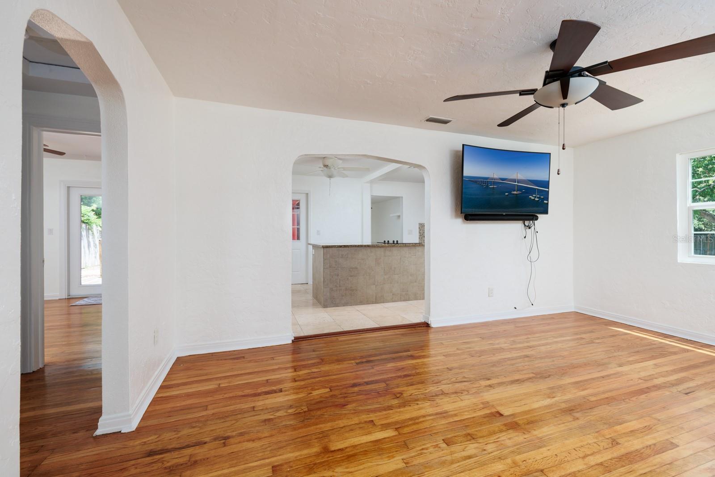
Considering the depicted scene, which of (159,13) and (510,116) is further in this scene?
(510,116)

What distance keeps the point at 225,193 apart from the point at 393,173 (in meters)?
4.01

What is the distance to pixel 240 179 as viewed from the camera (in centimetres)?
313

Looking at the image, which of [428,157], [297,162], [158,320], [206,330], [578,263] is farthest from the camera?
[297,162]

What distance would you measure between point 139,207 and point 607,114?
4.32 m

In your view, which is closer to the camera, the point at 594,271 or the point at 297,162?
the point at 594,271

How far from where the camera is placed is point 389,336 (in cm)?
354

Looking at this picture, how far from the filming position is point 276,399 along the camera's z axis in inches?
86.4

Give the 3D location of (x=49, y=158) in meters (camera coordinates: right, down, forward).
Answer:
(-5.26, -1.37, 5.43)

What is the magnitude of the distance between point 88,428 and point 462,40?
130 inches

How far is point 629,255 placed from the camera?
159 inches

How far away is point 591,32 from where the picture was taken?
152 cm

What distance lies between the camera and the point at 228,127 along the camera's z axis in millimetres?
3096

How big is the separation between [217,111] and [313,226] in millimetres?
4099

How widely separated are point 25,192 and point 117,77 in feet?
6.08

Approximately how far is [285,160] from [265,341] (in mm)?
1860

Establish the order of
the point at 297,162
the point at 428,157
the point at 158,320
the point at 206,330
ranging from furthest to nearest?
the point at 297,162
the point at 428,157
the point at 206,330
the point at 158,320

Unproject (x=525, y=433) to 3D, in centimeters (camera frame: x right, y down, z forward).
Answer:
(96, 111, 181)

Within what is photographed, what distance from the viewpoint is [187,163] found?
2967mm

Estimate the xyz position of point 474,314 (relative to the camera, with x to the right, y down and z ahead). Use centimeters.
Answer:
(153, 98, 413)

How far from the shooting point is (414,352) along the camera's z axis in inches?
120

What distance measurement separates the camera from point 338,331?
3.68 m

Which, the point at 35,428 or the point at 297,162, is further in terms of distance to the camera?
the point at 297,162
